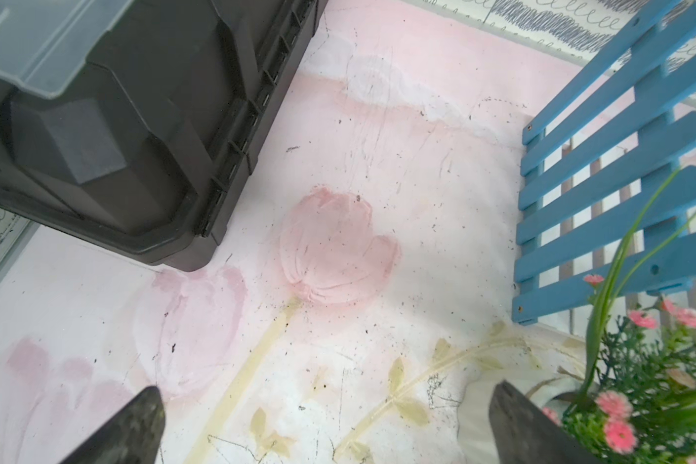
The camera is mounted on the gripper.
Only counting the approach direction, the pink-flowered plant at (656, 416) is forward of the fingertip plane by 42 mm.
The off-center distance of the pink-flowered plant at (656, 416) from the gripper centerline is 162 mm right.
To face the pink-flowered plant at (656, 416) head-on, the arm should shift in its camera frame down.
